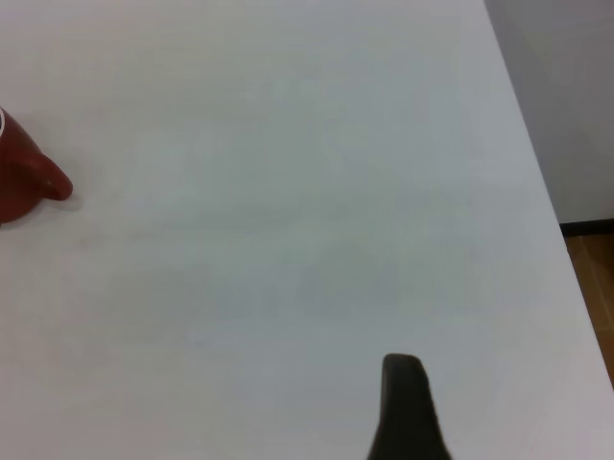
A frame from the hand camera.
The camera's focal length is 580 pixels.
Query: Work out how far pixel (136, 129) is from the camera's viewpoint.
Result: 59.2 centimetres or so.
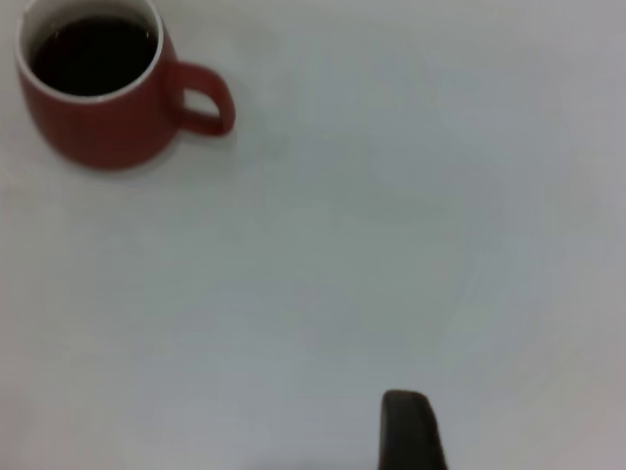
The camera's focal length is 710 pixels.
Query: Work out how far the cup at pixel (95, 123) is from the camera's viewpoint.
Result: 39.5 centimetres or so.
